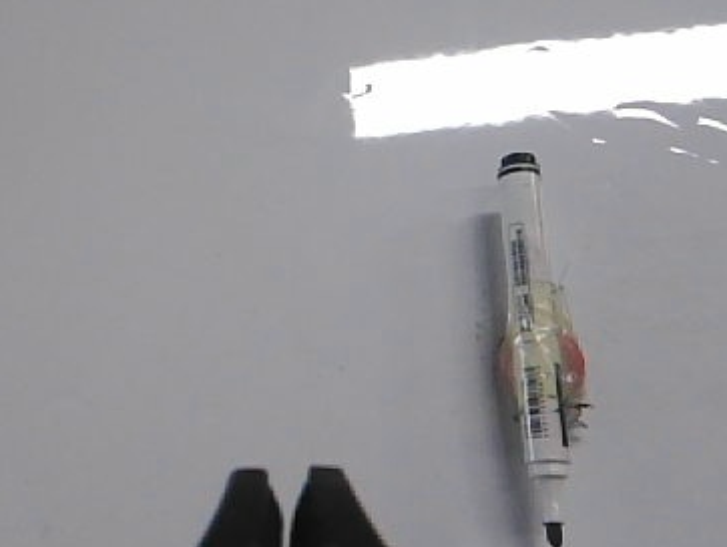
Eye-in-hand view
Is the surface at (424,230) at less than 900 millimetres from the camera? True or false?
true
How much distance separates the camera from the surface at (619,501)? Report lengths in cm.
34.9 centimetres
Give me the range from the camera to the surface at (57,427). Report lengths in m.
0.347 metres
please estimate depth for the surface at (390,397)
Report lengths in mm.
358 millimetres
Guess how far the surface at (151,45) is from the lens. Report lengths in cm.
40.5 centimetres
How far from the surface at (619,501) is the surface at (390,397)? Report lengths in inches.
3.3 inches
